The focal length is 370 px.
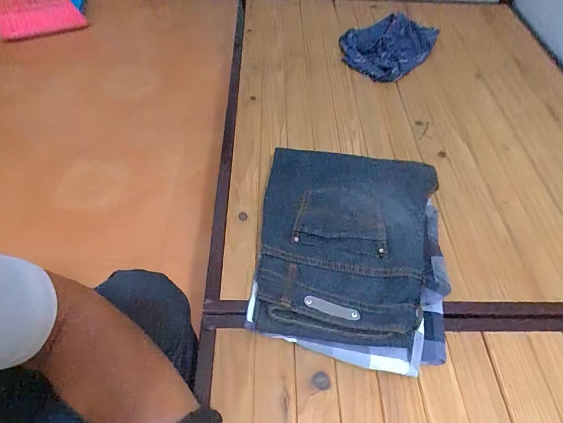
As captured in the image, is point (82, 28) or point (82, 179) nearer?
point (82, 179)

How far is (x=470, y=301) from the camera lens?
1.678 ft

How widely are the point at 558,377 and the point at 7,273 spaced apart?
0.610 meters

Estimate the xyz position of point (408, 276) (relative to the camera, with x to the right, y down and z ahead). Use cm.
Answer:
(16.7, 8.5, 48.2)

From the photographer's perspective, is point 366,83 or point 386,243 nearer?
point 386,243

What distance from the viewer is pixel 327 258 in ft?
1.649

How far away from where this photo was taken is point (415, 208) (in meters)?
0.568

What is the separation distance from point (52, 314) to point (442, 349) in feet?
1.398

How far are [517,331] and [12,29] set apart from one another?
2.000 meters

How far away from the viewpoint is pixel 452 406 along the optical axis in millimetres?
436

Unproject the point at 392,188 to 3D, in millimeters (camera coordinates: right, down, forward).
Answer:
(177, -36, 584)

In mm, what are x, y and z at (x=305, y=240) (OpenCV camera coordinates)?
(34, 42, 528)

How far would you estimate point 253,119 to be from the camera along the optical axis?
2.700 feet

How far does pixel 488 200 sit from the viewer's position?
62.0 cm

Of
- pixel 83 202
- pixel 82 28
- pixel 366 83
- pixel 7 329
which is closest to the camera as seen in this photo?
pixel 7 329

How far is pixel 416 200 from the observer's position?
58.0 centimetres

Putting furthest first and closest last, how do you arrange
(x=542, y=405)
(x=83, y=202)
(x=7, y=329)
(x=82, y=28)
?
1. (x=82, y=28)
2. (x=83, y=202)
3. (x=542, y=405)
4. (x=7, y=329)

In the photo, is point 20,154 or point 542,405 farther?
point 20,154

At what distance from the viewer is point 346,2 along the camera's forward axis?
41.83 inches

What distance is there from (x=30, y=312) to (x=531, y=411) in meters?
0.541

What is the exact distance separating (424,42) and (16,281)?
989 mm

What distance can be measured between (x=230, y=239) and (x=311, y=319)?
0.184m

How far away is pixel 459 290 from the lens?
20.55 inches
